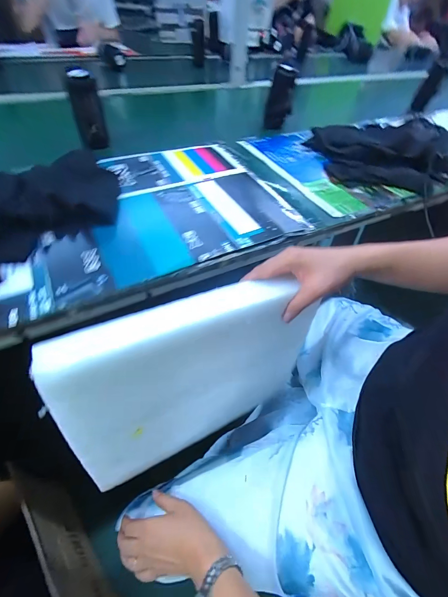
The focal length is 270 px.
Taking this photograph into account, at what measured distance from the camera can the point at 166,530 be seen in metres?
0.35

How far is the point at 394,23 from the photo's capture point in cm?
167.2

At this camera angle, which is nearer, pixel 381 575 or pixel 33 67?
pixel 381 575

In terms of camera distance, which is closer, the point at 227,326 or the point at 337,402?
the point at 227,326

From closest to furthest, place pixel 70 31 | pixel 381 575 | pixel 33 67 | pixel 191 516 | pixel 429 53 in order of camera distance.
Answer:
1. pixel 381 575
2. pixel 191 516
3. pixel 33 67
4. pixel 70 31
5. pixel 429 53

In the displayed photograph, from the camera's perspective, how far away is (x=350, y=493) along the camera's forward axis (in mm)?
344

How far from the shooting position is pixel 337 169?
603mm

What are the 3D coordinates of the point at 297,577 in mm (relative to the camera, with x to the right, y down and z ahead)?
(88, 337, 324)

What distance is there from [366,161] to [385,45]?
62.16 inches

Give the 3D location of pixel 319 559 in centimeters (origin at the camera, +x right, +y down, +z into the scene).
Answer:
(11.4, 31.0, 31.9)

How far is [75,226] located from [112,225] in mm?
56

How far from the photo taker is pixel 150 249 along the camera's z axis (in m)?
0.46

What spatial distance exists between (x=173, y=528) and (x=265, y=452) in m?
0.17

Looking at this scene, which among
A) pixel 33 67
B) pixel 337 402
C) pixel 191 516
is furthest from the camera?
pixel 33 67

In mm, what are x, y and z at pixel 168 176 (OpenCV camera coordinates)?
(-112, -247, 543)

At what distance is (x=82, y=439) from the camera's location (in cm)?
28.7

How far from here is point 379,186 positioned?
581 millimetres

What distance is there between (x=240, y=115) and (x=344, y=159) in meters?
0.72

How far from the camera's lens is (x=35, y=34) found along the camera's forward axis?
115.4 centimetres

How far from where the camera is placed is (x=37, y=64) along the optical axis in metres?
1.00

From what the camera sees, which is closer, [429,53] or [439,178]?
[439,178]

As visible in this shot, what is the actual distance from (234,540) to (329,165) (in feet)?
2.35

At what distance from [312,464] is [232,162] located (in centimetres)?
59.7
